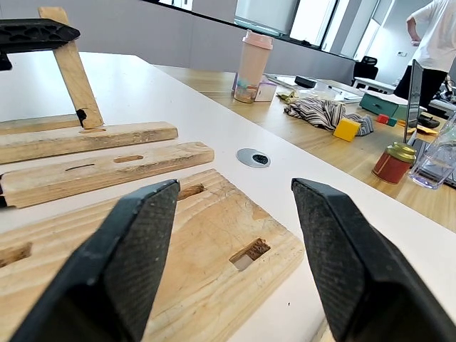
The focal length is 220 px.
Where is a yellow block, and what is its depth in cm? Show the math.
Pixel: (347, 128)
Edges: (338, 125), (356, 134)
Apparent size = √((356 - 338)² + (134 - 125)²) = 20 px
True size ≈ 4.9 cm
Distance = focal length × true size / apparent size = 220 × 4.9 / 20 = 53.9 cm
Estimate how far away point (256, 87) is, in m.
0.653
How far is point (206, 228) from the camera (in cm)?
17.5
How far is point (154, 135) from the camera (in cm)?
33.0
